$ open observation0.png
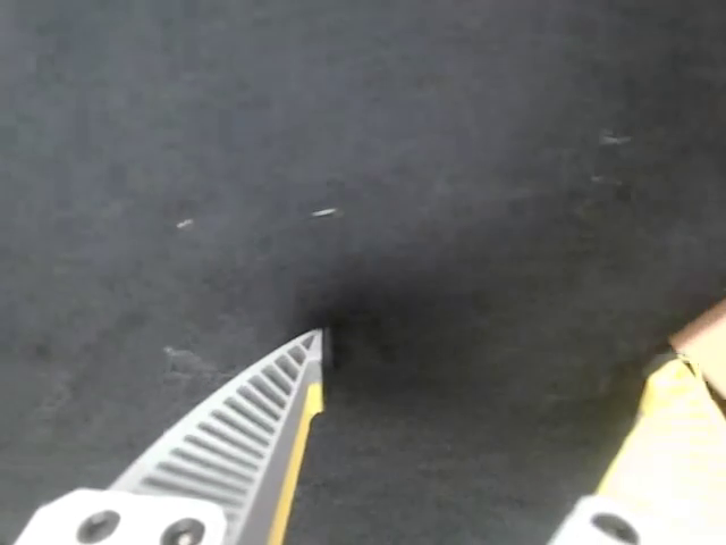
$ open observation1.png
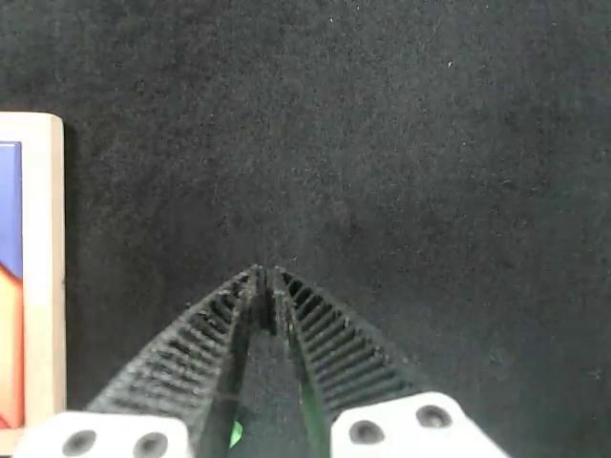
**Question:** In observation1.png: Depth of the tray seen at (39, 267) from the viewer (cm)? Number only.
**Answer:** 15.4

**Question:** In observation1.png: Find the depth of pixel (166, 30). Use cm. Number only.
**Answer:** 16.3

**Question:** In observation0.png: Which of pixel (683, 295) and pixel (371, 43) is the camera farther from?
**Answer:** pixel (683, 295)

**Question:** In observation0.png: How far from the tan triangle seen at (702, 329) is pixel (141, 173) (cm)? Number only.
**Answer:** 12.1

